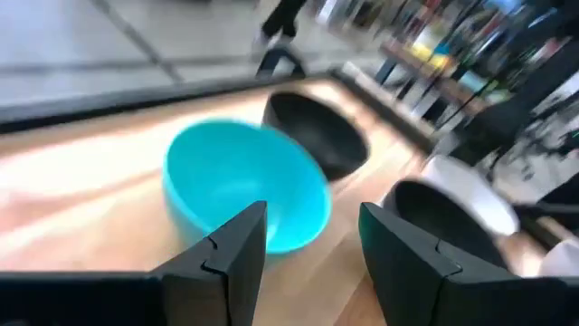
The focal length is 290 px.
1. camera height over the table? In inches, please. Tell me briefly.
The camera is at 9.8 inches.
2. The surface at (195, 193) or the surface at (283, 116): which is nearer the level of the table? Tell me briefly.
The surface at (195, 193) is lower.
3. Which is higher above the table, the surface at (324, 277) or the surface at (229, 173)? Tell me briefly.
The surface at (229, 173) is higher.
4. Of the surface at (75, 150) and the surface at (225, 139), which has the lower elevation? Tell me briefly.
The surface at (75, 150) is lower.
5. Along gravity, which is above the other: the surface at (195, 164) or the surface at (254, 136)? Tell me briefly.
It's the surface at (254, 136).
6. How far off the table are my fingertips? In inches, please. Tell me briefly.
The drop is 6.9 inches.
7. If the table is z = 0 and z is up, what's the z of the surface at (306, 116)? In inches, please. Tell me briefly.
Its height is 1.8 inches.
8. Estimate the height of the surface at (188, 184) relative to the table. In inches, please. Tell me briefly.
Its height is 1.1 inches.
